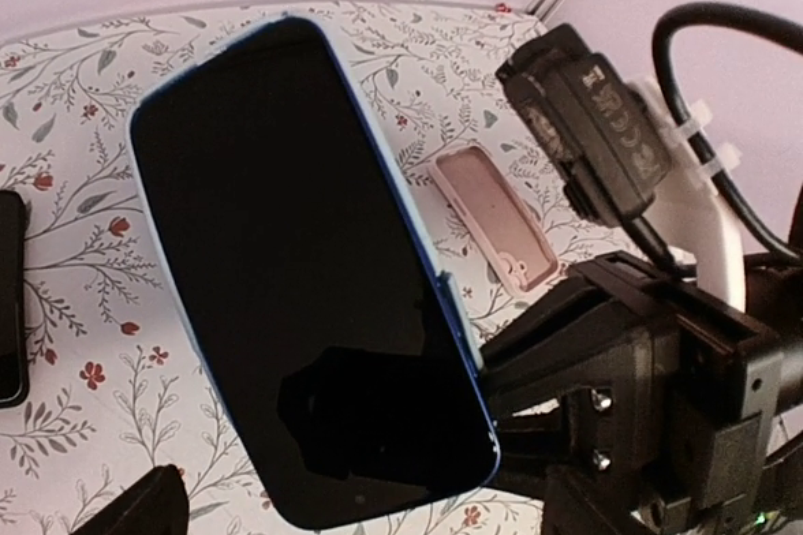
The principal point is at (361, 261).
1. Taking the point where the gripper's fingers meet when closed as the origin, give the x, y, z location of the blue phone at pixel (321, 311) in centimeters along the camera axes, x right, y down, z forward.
(-1.1, -3.8, 2.9)
